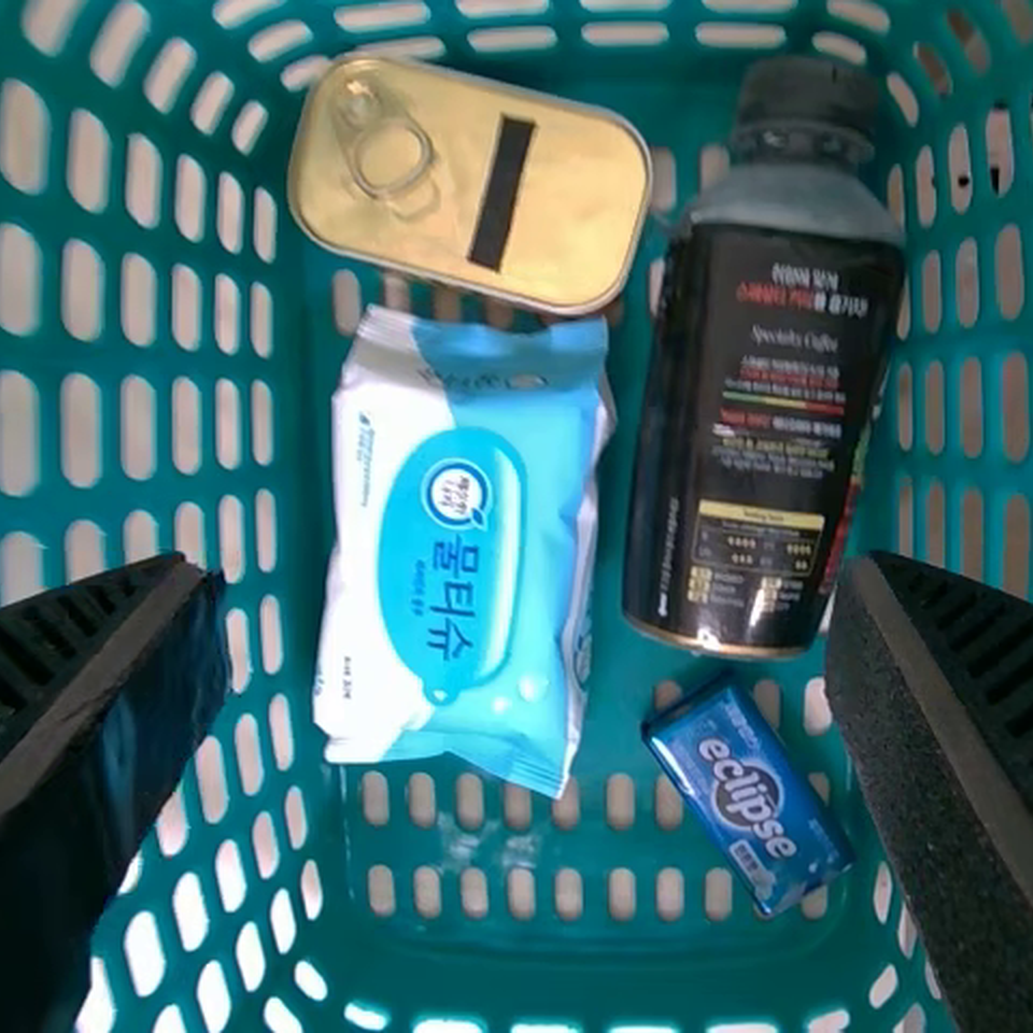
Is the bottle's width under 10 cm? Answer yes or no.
Yes.
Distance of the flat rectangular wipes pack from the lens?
The camera is separated from the flat rectangular wipes pack by 24.8 cm.
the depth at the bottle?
From the look of it, the bottle is 22.4 cm from the camera.
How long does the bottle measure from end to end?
In the real world, the longest dimension of the bottle is about 16.9 cm.
